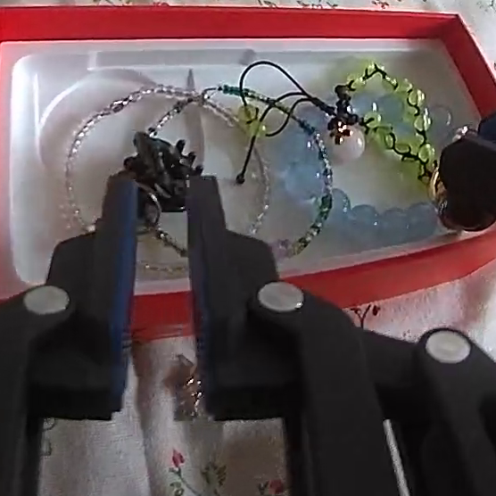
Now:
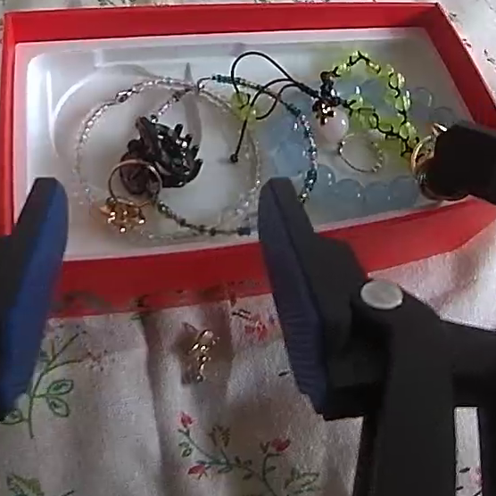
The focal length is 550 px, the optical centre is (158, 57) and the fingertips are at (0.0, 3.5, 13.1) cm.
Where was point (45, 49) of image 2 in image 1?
[34, 49]
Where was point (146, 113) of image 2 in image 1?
[145, 126]
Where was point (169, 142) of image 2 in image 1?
[171, 160]
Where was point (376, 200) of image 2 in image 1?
[393, 228]
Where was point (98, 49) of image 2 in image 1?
[91, 51]
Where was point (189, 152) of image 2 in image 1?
[192, 173]
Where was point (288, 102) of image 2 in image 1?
[301, 118]
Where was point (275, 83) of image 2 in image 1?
[287, 97]
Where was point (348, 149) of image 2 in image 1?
[364, 172]
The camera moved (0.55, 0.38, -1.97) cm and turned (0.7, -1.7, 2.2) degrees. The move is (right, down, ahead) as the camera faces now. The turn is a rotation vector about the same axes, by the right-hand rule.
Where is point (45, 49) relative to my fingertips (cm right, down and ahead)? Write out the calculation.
Same point in image 1: (34, 49)
Lens distortion: small
With the camera's turn undone = (34, 49) rotated by (-0.7, 1.7, -2.2) degrees = (51, 60)
Parallax in y = 60 − 49 = 11 px
Pixels from centre = 60 − 57 = 3 px
Depth = (focal length × move down − pixels from centre × move ahead) ÷ parallax = (550 × 0.38 − 3 × (-1.97)) ÷ 11 = (209 − (-5.91)) ÷ 11 = 214.91 ÷ 11 = 19.5 cm
Right of the camera = (x − centre x) × depth ÷ focal length = (45 − 158) × 19.5 ÷ 550 = -4.0 cm
Down from the camera = (y − centre y) × depth ÷ focal length = (49 − 57) × 19.5 ÷ 550 = -0.3 cm
Offset = (right, down, depth) − fingertips = (-4.0, -0.3, 19.5) − (0.0, 3.5, 13.1) = (-4.0, -3.8, 6.4) cm
Would closing now pinch that exact spot? no
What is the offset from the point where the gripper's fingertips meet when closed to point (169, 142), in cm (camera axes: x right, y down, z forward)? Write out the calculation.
Same point in image 1: (171, 160)
Lens distortion: small
With the camera's turn undone = (171, 160) rotated by (-0.7, 1.7, -2.2) degrees = (191, 166)
Parallax in y = 166 − 142 = 24 px
Pixels from centre = 166 − 57 = 109 px
Depth = (focal length × move down − pixels from centre × move ahead) ÷ parallax = (550 × 0.38 − 109 × (-1.97)) ÷ 24 = (209 − (-214.73)) ÷ 24 = 423.73 ÷ 24 = 17.7 cm
Right of the camera = (x − centre x) × depth ÷ focal length = (169 − 158) × 17.7 ÷ 550 = 0.4 cm
Down from the camera = (y − centre y) × depth ÷ focal length = (142 − 57) × 17.7 ÷ 550 = 2.7 cm
Offset = (right, down, depth) − fingertips = (0.4, 2.7, 17.7) − (0.0, 3.5, 13.1) = (0.4, -0.8, 4.6) cm
Would closing now pinch that exact spot? no
